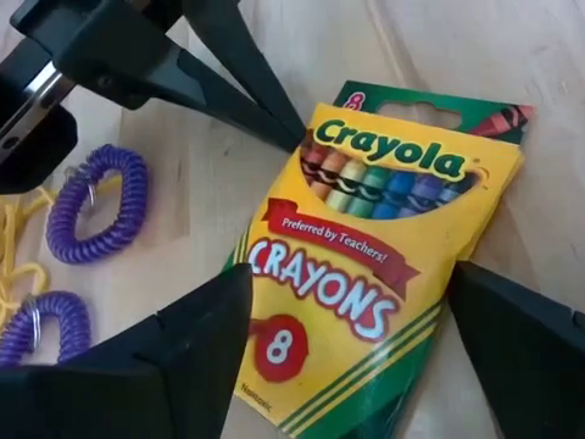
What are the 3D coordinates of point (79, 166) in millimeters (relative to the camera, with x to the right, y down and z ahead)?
(-94, -24, 184)

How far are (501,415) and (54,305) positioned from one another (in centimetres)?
15.4

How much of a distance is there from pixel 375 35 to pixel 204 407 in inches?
5.01

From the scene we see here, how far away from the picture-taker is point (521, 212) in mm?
95

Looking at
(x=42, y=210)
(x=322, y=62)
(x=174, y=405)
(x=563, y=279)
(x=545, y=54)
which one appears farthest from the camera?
(x=42, y=210)

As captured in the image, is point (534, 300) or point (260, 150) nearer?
point (534, 300)

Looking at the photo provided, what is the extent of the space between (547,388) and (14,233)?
21.1 centimetres

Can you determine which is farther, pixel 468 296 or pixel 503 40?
pixel 503 40

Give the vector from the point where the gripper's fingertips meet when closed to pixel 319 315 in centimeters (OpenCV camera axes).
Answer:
(-1.2, 0.8, -0.1)

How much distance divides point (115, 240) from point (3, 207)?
83 mm

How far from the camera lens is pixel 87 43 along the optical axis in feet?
0.40

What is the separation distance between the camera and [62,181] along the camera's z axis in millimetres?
189

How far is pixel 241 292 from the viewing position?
9.5 cm

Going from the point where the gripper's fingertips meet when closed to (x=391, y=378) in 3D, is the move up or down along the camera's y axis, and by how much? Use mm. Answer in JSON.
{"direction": "down", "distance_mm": 20}

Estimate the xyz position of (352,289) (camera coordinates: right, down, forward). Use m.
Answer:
(0.016, 0.019, 0.105)

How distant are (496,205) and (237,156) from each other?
0.300 ft

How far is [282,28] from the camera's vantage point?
0.16 m

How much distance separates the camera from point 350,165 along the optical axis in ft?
0.39

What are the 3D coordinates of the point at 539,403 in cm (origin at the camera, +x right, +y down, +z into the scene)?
(4.5, 3.3, 6.8)

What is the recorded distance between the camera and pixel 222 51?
0.14 m

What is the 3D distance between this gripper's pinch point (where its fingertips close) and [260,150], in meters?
0.07

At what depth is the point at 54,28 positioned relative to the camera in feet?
0.41

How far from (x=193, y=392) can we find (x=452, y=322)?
0.06 m

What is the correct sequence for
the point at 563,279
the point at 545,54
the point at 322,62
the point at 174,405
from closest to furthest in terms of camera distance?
the point at 174,405 → the point at 563,279 → the point at 545,54 → the point at 322,62

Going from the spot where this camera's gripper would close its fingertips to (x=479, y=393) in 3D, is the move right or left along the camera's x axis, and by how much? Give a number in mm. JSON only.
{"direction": "right", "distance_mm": 24}

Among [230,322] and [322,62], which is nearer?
[230,322]

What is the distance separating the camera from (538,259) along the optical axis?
3.51 inches
